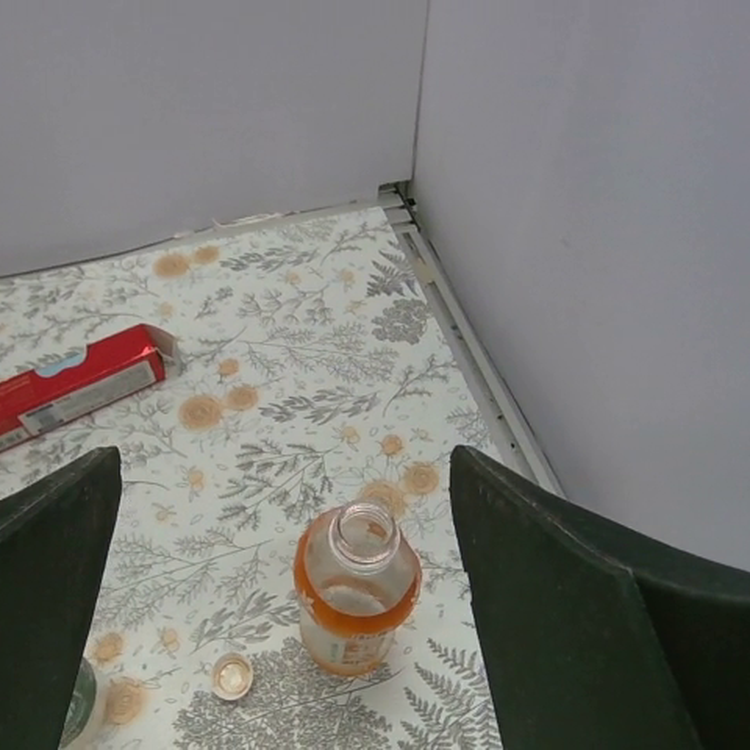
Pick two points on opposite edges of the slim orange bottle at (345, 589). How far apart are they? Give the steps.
Physical size ≈ 5.9 cm
Opposite edges: (298, 595), (419, 581)
Size in the image = √((419 - 298)² + (595 - 581)²) = 122 px
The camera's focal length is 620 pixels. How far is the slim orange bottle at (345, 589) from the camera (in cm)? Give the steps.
Distance = focal length × physical size / size in the image = 620 × 5.9 / 122 = 30.0 cm
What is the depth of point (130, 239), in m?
0.717
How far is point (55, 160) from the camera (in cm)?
62.2
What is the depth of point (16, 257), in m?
0.695
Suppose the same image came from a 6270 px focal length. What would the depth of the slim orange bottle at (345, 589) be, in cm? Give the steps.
Distance = focal length × physical size / size in the image = 6270 × 5.9 / 122 = 303.2 cm
